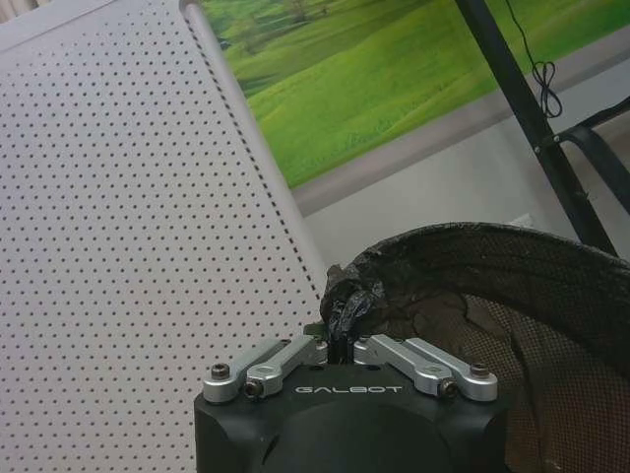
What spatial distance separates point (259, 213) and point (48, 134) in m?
0.31

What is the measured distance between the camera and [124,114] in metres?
0.53

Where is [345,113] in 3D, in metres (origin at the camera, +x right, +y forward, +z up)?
(0.077, 1.058, 0.357)

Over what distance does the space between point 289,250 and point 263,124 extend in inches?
25.33

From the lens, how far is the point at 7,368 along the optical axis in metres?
0.51

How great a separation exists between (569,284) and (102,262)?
53.0 centimetres

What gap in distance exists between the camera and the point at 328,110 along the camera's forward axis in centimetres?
105.9

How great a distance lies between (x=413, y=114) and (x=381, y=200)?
0.25 m

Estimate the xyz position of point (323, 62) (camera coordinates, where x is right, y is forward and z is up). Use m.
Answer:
(0.018, 1.065, 0.502)

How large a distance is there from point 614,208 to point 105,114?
1205mm

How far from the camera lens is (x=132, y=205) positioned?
1.714ft

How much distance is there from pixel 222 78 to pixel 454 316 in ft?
1.47

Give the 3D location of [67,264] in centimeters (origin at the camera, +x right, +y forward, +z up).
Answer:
(-33.8, 52.0, -2.8)

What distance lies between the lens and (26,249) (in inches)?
20.54

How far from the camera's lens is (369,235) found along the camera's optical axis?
1.04 metres

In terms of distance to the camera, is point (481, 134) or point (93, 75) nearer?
point (93, 75)

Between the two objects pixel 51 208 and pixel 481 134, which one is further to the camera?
pixel 481 134

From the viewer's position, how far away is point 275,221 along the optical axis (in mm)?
519

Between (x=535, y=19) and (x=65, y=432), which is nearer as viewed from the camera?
(x=65, y=432)

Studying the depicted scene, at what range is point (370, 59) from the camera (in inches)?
41.89

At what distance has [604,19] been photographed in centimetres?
105.6
